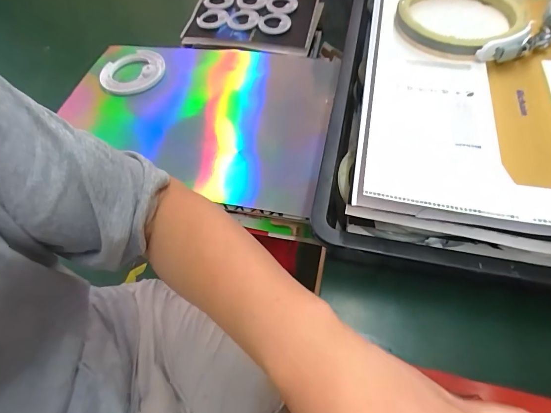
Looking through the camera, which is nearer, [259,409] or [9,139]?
[9,139]

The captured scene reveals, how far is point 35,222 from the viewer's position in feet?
0.78

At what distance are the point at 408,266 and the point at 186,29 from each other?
1.31 metres

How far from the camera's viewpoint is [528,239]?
264 millimetres

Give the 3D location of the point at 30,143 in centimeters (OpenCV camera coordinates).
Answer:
(-16.7, -4.3, 22.3)

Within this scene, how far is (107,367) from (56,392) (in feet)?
0.17

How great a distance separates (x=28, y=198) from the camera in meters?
0.22

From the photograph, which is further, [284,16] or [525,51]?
[284,16]

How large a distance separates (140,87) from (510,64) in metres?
0.60

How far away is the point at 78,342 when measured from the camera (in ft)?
1.15

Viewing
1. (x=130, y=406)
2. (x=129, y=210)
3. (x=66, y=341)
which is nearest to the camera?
(x=129, y=210)

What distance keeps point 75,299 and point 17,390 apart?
88 millimetres

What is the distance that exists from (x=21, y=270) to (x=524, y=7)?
1.668 ft

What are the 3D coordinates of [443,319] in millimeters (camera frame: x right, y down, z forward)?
(173, 116, 340)

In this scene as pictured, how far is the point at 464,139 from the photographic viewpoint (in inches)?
10.53

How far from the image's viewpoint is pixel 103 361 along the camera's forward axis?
14.03 inches

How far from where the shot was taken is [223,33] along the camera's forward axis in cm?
129.0

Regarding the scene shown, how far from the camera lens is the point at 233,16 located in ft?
4.36

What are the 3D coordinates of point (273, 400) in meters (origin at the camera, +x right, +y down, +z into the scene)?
(-0.003, 0.233, 0.399)

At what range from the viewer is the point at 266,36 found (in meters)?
1.28

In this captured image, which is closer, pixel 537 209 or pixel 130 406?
pixel 537 209

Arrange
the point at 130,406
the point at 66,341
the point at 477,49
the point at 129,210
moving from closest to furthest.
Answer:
the point at 129,210, the point at 477,49, the point at 66,341, the point at 130,406

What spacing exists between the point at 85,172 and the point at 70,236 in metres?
0.06
